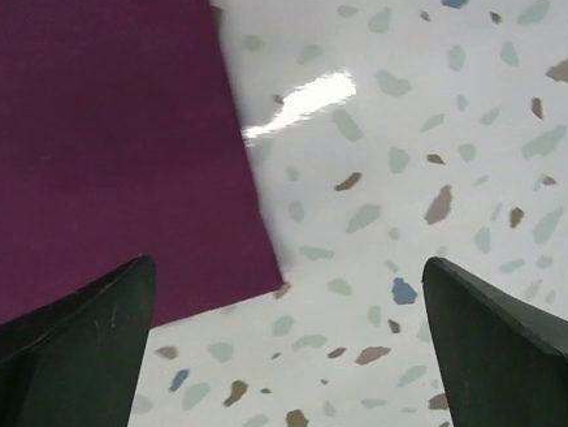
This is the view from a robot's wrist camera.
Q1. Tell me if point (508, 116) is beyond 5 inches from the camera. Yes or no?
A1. yes

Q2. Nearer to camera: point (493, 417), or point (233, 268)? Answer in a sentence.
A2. Out of point (493, 417) and point (233, 268), closest to the camera is point (493, 417).

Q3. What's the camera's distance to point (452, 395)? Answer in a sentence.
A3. The estimated depth of point (452, 395) from the camera is 4.9 inches.

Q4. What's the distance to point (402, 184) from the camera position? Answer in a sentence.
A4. The distance from the camera to point (402, 184) is 9.9 inches.

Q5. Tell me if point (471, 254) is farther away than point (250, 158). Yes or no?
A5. yes

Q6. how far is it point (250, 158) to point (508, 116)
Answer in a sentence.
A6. The real-world distance between point (250, 158) and point (508, 116) is approximately 5.1 inches.

